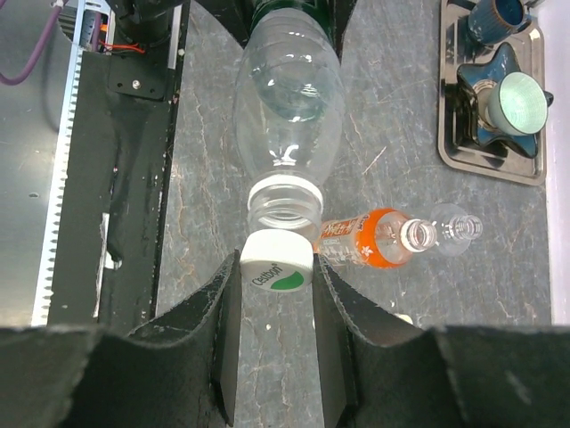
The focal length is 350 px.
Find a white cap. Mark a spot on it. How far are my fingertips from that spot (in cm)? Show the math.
Where the fingertips would meet: pixel (278, 263), depth ≈ 14.9 cm
White cap: pixel (276, 260), depth ≈ 13.1 cm
Ahead = object depth − fingertip depth = 13.1 − 14.9 = -1.8 cm
Right of the fingertips ≈ -0.1 cm
Down from the fingertips ≈ -0.4 cm
Distance = √(ahead² + right² + down²) = √((-1.8)² + (-0.1)² + (-0.4)²) = 1.8 cm
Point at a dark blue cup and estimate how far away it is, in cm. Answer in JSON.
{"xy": [493, 20], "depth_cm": 61.4}
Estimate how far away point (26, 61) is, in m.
0.43
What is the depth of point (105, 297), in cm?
42.2
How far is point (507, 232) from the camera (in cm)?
63.4
